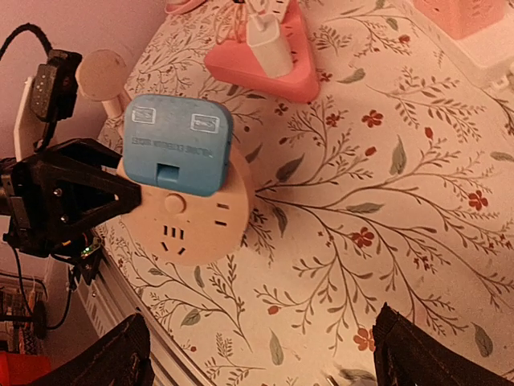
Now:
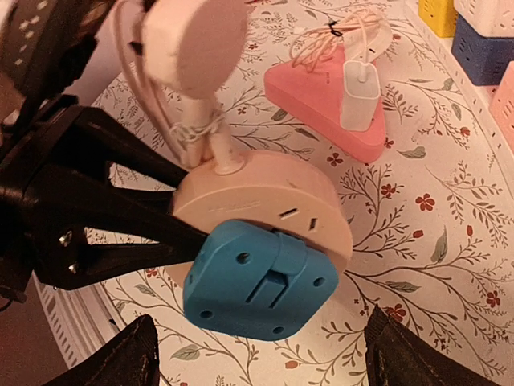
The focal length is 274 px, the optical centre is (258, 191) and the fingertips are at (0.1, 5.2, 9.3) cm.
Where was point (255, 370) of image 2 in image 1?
[244, 321]
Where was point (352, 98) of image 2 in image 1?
[255, 48]
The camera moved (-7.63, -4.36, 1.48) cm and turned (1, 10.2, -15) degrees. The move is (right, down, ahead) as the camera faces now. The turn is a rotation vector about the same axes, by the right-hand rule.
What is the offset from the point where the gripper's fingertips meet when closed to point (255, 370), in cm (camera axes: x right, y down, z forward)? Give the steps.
In image 1: (244, 321)
Lens distortion: large, but it mostly cancels out here
Without the rotation = (244, 321) rotated by (-1, -10.2, 15) degrees = (158, 317)
Disparity in x = 158 - 255 = -97 px
Pixels from centre = 158 - 258 = -100 px
Depth = (focal length * move right - pixels from centre * move ahead) / disparity = (274 * (-7.63) - (-100) * 1.48) / (-97) = (-2090.62 - (-148)) / (-97) = -1942.62 / (-97) = 20.0 cm
Right of the camera ~ -0.2 cm
Down from the camera ~ 15.2 cm
Offset = (right, down, depth) - fingertips = (-0.2, 15.2, 20.0) - (0.1, 5.2, 9.3) = (-0.3, 10.0, 10.7) cm
Would closing now pinch that exact spot? no
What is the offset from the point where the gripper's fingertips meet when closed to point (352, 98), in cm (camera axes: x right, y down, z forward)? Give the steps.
In image 1: (255, 48)
Lens distortion: large, but it mostly cancels out here
Without the rotation = (255, 48) rotated by (-1, -10.2, 15) degrees = (243, 51)
Disparity in x = 243 - 352 = -109 px
Pixels from centre = 243 - 258 = -15 px
Depth = (focal length * move right - pixels from centre * move ahead) / disparity = (274 * (-7.63) - (-15) * 1.48) / (-109) = (-2090.62 - (-22.2)) / (-109) = -2068.42 / (-109) = 19.0 cm
Right of the camera ~ 7.1 cm
Down from the camera ~ -7.0 cm
Offset = (right, down, depth) - fingertips = (7.1, -7.0, 19.0) - (0.1, 5.2, 9.3) = (7.0, -12.2, 9.7) cm
Would closing now pinch that exact spot? no
